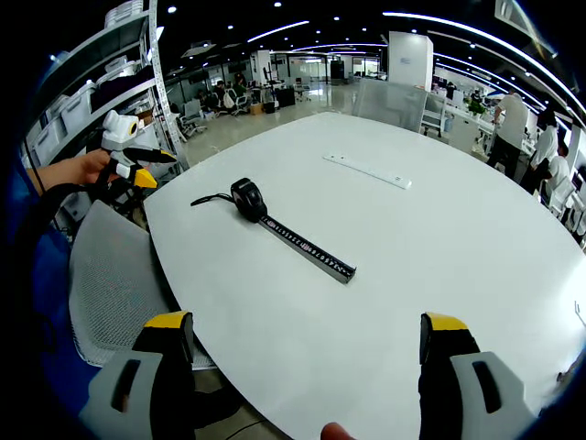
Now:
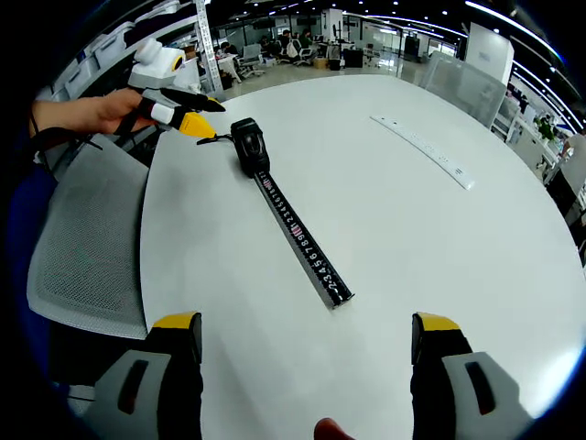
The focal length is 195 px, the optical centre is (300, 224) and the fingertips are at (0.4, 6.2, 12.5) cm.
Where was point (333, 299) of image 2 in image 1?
[345, 276]
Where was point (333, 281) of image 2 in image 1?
[340, 267]
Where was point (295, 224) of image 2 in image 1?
[302, 243]
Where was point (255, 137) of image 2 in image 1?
[256, 192]
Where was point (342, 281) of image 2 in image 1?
[346, 264]
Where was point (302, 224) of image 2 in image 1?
[307, 241]
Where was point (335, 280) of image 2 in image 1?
[341, 266]
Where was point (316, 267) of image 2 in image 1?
[327, 262]
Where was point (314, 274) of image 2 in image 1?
[327, 267]
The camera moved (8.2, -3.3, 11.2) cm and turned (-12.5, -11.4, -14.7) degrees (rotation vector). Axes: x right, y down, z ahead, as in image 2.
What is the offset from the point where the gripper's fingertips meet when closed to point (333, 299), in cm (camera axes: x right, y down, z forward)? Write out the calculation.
Match in image 1: (345, 276)
Lens distortion: small
Corrected for the turn = (345, 276) rotated by (12.5, 11.4, 14.7) degrees = (375, 249)
Parallax in y = 249 − 299 = -50 px
Pixels from centre = 249 − 224 = 25 px
Depth = (focal length × move down − pixels from centre × move ahead) ÷ parallax = (195 × (-3.3) − 25 × 11.2) ÷ (-50) = (-643.5 − 280) ÷ (-50) = -923.5 ÷ (-50) = 18.5 cm
Right of the camera ≈ 3.3 cm
Down from the camera ≈ 7.6 cm
Offset = (right, down, depth) − fingertips = (3.3, 7.6, 18.5) − (0.4, 6.2, 12.5) = (2.9, 1.4, 6.0) cm
Would closing now pinch that exact spot? no
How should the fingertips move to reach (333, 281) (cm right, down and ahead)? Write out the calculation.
Match in image 1: (340, 267)
Lens distortion: small
Corrected for the turn = (340, 267) rotated by (12.5, 11.4, 14.7) degrees = (373, 239)
Parallax in y = 239 − 281 = -42 px
Pixels from centre = 239 − 224 = 15 px
Depth = (focal length × move down − pixels from centre × move ahead) ÷ parallax = (195 × (-3.3) − 15 × 11.2) ÷ (-42) = (-643.5 − 168) ÷ (-42) = -811.5 ÷ (-42) = 19.3 cm
Right of the camera ≈ 3.4 cm
Down from the camera ≈ 5.9 cm
Offset = (right, down, depth) − fingertips = (3.4, 5.9, 19.3) − (0.4, 6.2, 12.5) = (3.0, -0.3, 6.8) cm
Would closing now pinch that exact spot? no
